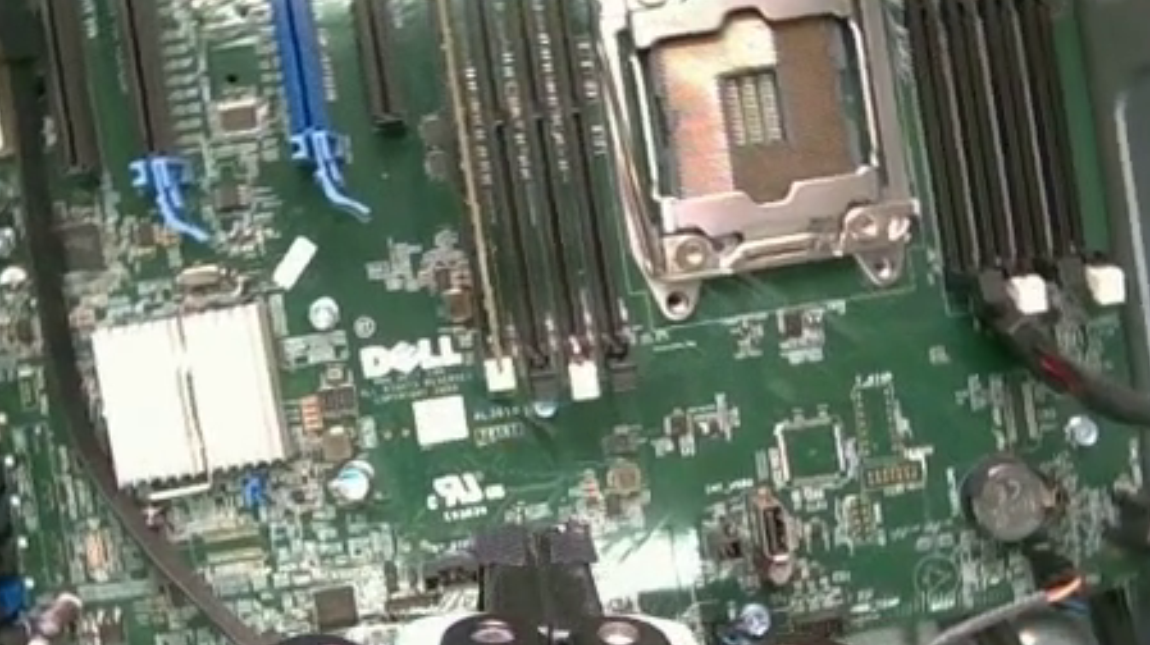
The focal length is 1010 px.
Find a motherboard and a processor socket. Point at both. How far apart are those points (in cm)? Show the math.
Motherboard: at (541, 154), depth ≈ 26.3 cm
Processor socket: at (746, 62), depth ≈ 26.6 cm
Gap across the image ≈ 6.0 cm
Depth gap = 26.6 − 26.3 = 0.3 cm
Straight-line distance = √(gap across the image² + depth gap²) = √(6.0² + 0.3²) = 6.0 cm
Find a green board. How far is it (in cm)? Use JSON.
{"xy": [841, 395], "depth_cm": 27.0}
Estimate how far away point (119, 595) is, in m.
0.270
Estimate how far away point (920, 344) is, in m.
0.270
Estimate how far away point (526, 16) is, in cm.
26.4
